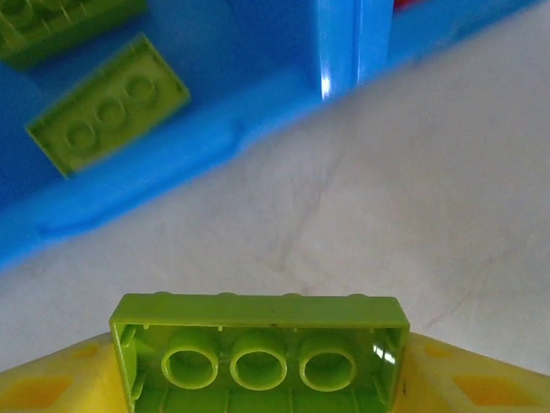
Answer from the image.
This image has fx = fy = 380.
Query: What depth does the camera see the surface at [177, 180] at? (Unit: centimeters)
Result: 14.7 cm
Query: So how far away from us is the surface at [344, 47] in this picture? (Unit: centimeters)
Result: 11.3 cm
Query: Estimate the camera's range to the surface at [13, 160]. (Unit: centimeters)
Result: 16.2 cm
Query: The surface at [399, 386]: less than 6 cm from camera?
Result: no
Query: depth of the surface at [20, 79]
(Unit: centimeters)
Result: 16.3 cm
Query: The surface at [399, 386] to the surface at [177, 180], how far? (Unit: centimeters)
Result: 10.3 cm
